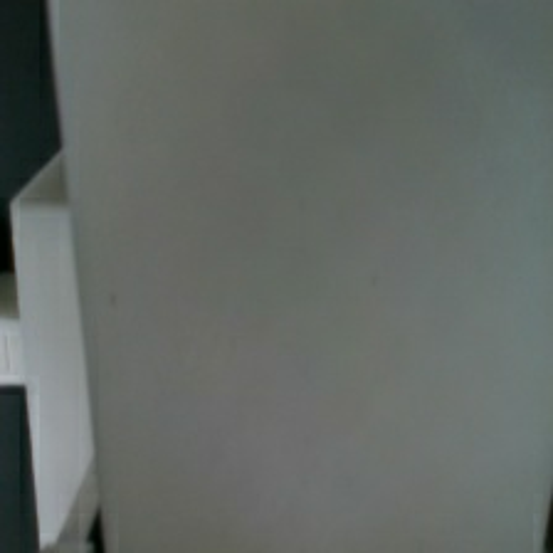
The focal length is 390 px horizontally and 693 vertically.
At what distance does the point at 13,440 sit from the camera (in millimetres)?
231

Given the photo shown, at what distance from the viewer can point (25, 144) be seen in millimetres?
199

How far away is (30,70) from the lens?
7.57 inches

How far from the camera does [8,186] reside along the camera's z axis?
202 millimetres

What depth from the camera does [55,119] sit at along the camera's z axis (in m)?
0.198

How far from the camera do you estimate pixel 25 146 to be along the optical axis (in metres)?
0.199
